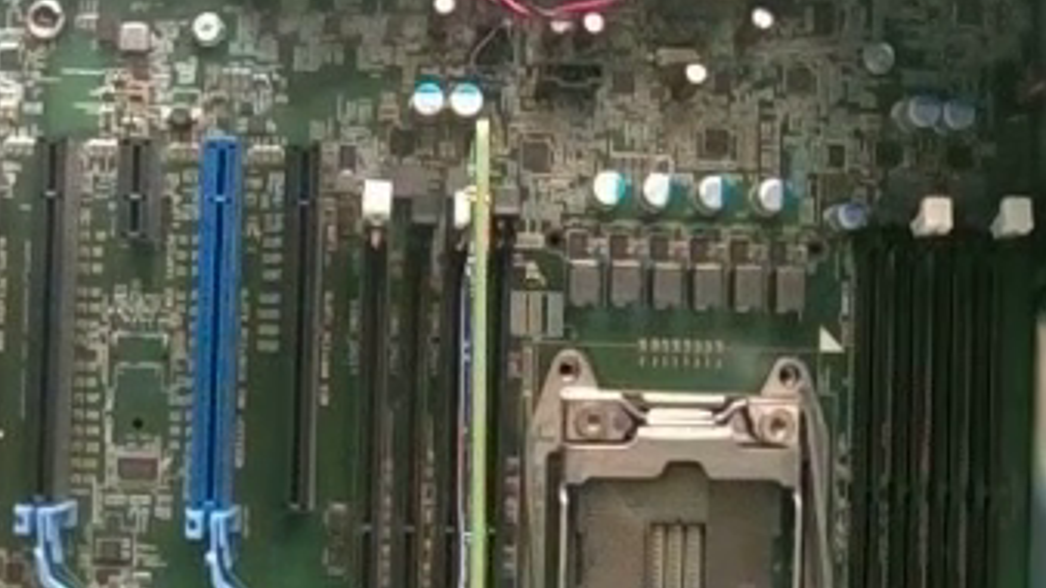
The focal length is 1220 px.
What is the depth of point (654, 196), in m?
0.303
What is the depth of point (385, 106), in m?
0.306
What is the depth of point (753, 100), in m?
0.309
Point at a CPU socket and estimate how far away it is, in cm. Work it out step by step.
Pixel: (666, 536)
Endpoints: (520, 555), (808, 563)
Span in pixels = √((808 − 520)² + (563 − 555)²) = 288 px
Physical span ≈ 7.2 cm
Distance = focal length × physical span ÷ span in pixels = 1220 × 7.2 ÷ 288 = 30.5 cm
